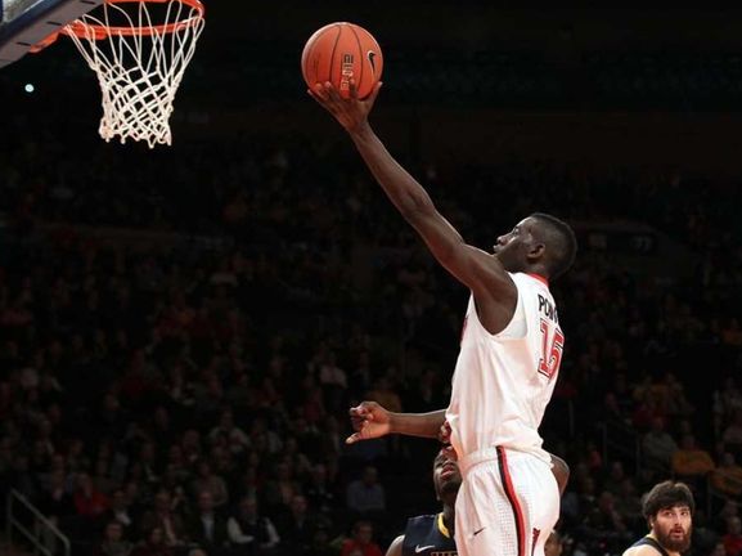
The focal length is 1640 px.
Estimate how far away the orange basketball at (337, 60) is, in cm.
477.7
